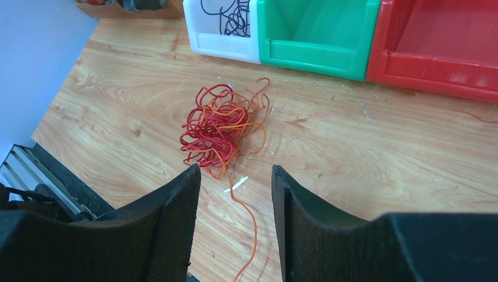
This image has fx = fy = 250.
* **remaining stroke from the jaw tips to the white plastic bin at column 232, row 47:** 213 millimeters
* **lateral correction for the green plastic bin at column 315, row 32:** Right
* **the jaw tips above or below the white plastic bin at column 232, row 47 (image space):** Below
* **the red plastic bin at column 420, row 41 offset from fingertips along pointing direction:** 156 millimeters
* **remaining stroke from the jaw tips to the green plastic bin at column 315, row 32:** 224 millimeters
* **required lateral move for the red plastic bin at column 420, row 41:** Right
